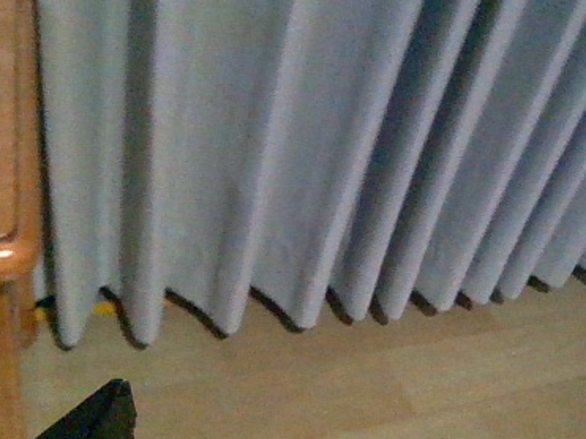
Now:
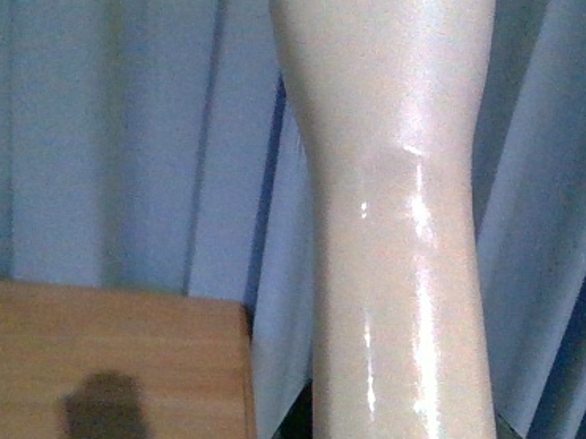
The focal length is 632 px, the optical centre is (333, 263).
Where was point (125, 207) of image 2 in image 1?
out of view
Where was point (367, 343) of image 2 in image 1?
out of view
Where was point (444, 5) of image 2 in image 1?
out of view
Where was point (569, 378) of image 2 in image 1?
[421, 65]
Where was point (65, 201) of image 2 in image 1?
out of view
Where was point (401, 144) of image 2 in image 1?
out of view
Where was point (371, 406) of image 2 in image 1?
out of view
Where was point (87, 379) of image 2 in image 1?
out of view
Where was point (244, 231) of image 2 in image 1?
out of view
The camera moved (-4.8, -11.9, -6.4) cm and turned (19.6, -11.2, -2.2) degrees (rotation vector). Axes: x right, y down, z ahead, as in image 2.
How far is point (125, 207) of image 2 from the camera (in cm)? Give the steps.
Same point in image 1: out of view, so can't triangulate
Depth ≈ 69.2 cm
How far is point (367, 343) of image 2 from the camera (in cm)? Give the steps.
Same point in image 1: out of view, so can't triangulate
Depth ≈ 7.5 cm
